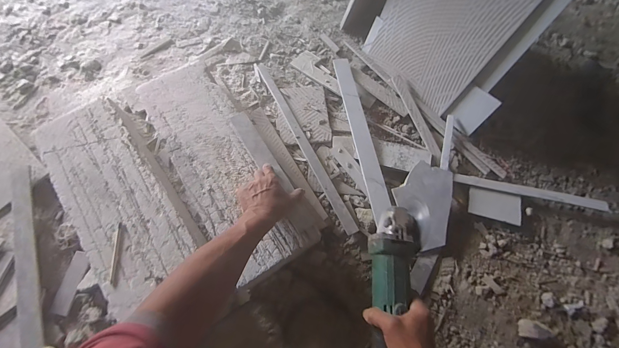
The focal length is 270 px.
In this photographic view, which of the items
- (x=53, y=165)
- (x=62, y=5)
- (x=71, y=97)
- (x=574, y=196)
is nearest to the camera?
(x=53, y=165)

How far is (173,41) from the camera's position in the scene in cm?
93.7

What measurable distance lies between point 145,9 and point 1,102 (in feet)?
1.774

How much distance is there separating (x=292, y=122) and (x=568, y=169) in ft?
2.596

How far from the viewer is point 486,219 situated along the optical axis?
71.5 cm

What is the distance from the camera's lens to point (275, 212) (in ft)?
1.657

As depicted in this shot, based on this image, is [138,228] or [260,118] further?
[260,118]

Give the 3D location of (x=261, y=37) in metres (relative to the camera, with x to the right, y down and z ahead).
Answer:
(-0.166, -0.473, 0.949)

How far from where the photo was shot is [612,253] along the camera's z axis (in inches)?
27.11

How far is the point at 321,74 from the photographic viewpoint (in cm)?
88.3

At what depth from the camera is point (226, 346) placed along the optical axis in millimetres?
598

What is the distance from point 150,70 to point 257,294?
768 millimetres

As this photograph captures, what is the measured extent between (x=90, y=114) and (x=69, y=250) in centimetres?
34.2

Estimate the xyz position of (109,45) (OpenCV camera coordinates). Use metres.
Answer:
(-0.682, -0.438, 0.931)

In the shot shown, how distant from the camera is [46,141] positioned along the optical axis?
2.212 feet

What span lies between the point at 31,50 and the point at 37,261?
0.743 meters

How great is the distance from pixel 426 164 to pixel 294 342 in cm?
53.7

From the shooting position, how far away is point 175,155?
0.653 m

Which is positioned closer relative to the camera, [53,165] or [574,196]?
[53,165]

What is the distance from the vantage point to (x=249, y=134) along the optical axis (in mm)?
661

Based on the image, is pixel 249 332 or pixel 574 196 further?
pixel 574 196

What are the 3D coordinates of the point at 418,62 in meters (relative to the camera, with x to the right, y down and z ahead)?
(0.316, -0.324, 0.791)

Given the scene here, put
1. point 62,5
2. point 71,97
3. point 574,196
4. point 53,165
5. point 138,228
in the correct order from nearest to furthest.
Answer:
point 138,228, point 53,165, point 574,196, point 71,97, point 62,5
